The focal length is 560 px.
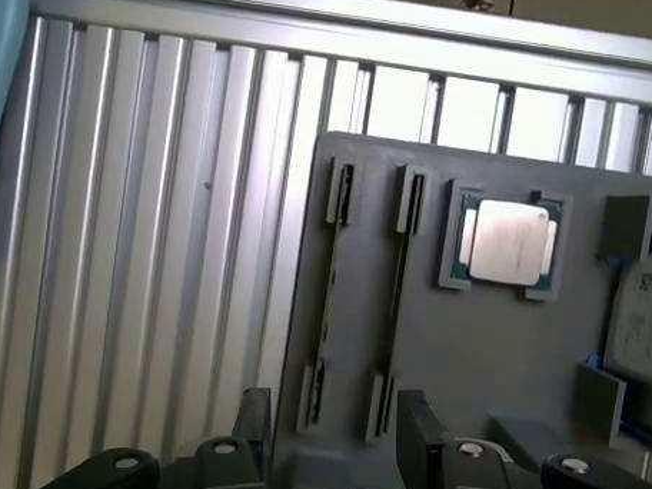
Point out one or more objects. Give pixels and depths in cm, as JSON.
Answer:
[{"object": "ram", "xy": [393, 308], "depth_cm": 30.4}, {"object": "processor", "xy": [508, 240], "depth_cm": 30.2}, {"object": "gray holder", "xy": [505, 366], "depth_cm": 31.9}]

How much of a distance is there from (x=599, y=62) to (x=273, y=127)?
18.9cm

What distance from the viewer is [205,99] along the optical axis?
0.308 meters

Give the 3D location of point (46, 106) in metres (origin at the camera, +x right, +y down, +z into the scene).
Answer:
(-0.155, -0.077, 0.301)

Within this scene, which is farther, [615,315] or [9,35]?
[615,315]

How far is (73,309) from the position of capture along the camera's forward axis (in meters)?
0.307

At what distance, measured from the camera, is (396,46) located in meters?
0.314

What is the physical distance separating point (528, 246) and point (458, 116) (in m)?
0.081

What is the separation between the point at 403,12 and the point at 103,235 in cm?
20.7

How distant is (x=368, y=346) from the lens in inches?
12.32

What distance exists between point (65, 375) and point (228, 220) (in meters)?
0.127

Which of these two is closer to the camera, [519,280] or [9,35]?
[9,35]

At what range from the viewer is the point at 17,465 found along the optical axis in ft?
1.008

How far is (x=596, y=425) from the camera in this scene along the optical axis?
29.8 centimetres

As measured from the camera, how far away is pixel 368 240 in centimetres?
31.1

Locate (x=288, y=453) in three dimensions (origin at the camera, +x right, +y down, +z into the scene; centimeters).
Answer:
(-2.1, 11.7, 31.4)

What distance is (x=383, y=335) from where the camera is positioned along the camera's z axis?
0.313 meters
